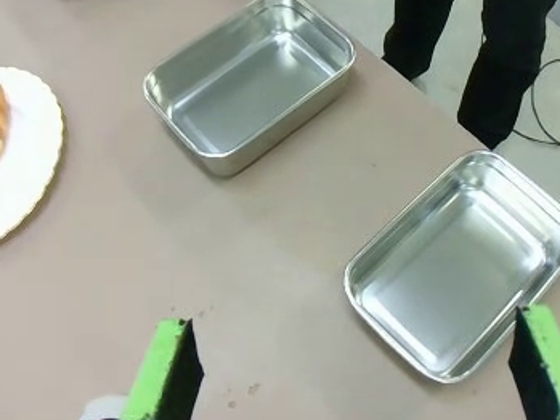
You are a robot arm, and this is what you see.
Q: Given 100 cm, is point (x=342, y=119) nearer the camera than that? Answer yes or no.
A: Yes
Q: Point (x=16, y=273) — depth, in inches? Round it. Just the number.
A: 20
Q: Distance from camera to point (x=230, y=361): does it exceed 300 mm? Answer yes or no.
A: Yes
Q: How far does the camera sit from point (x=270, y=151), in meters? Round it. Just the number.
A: 0.55
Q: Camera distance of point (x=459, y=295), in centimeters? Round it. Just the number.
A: 49
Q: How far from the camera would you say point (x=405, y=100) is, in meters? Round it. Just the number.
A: 0.57
